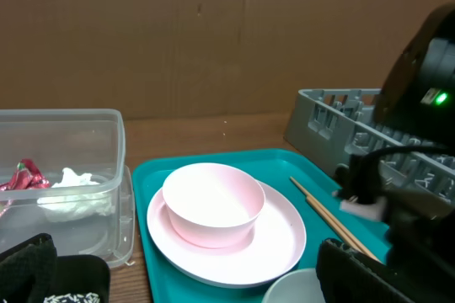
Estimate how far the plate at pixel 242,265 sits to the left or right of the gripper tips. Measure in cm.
right 5.7 centimetres
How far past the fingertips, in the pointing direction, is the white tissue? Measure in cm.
about 11.8 centimetres
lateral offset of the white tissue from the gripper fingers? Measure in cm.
left 10.6 centimetres
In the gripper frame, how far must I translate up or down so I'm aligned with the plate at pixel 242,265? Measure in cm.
down 16.0 centimetres
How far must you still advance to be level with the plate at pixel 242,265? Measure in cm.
about 13.4 centimetres
